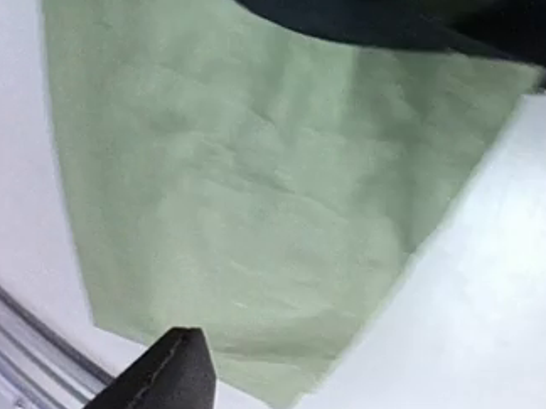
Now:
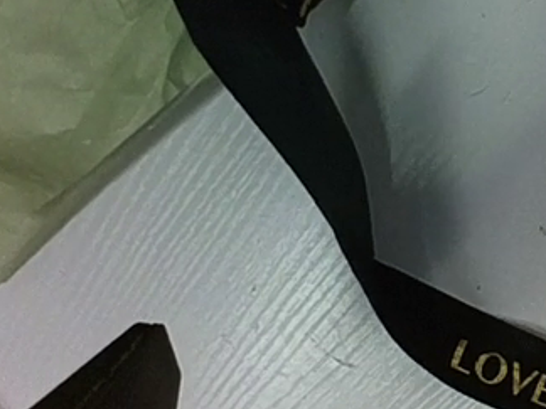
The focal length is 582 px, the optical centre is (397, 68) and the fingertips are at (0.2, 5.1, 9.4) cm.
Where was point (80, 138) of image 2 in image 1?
[339, 313]
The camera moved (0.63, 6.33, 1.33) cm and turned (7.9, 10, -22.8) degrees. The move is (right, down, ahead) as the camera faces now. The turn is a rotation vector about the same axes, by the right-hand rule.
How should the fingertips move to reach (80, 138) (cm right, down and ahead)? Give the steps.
Match in image 1: (339, 313)
Lens distortion: significant, but it mostly cancels in the depth
Corrected for the turn = (339, 313) rotated by (-7.9, -10, 22.8) degrees = (108, 358)
Parallax in y = 358 - 138 = 220 px
Pixels from centre = 358 - 68 = 290 px
Depth = (focal length * move down - pixels from centre * move ahead) / parallax = (582 * 6.33 - 290 * 1.33) / 220 = (3684.06 - 385.7) / 220 = 3298.36 / 220 = 15.0 cm
Right of the camera: about -9.2 cm
Down from the camera: about 2.0 cm
From the fingertips = (right, down, depth) - fingertips = (-9.2, 2.0, 15.0) - (0.2, 5.1, 9.4) = (-9.4, -3.1, 5.6) cm
Between the fingers? no
